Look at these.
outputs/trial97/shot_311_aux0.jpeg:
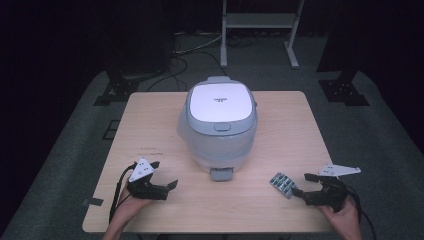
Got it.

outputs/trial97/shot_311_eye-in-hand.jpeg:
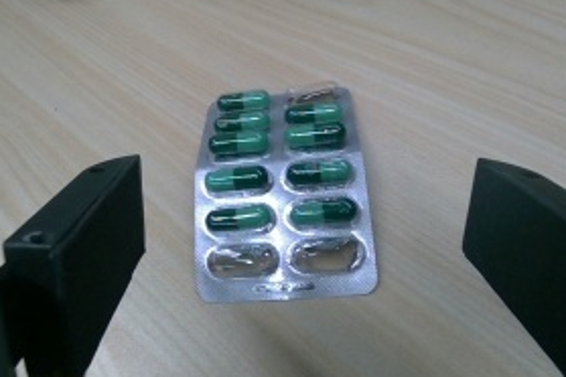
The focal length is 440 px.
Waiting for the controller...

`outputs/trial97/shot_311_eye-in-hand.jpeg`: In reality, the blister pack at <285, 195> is 57 millimeters wide.
